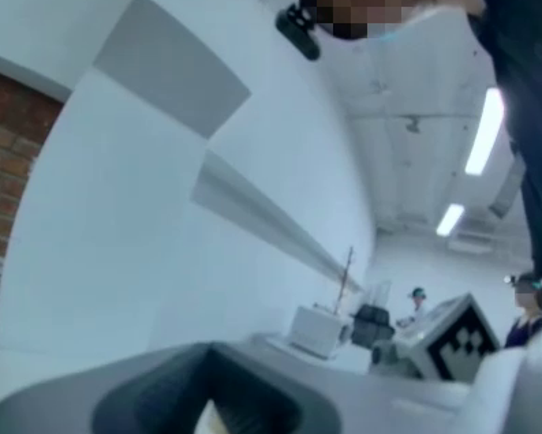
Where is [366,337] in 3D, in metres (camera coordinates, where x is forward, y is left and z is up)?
(1.871, -1.005, -1.140)

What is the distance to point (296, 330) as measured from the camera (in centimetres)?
117.9

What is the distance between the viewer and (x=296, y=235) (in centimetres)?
154.7

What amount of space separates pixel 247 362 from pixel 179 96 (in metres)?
0.609

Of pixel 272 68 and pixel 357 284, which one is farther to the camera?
pixel 357 284

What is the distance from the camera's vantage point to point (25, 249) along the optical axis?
218 mm

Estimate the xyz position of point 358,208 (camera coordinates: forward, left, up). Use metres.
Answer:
(2.988, -1.231, 0.135)

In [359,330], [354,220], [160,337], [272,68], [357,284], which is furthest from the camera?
[357,284]

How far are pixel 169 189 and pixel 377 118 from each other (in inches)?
106.35

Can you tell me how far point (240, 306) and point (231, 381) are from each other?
1106mm

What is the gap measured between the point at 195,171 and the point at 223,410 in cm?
59.7

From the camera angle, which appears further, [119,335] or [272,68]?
[272,68]

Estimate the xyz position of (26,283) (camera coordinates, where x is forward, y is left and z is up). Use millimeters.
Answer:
(212, 476, -125)

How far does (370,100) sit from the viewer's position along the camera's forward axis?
220.0 centimetres

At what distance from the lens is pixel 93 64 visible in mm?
317

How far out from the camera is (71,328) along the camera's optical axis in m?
0.281

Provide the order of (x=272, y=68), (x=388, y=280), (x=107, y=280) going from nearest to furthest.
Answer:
(x=107, y=280)
(x=272, y=68)
(x=388, y=280)

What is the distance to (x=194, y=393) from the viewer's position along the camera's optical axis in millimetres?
77

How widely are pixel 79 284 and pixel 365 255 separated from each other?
14.539 ft

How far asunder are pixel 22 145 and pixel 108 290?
480mm

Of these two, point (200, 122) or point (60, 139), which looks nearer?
point (60, 139)

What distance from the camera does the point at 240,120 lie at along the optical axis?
0.813 meters

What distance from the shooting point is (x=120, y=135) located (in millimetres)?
394
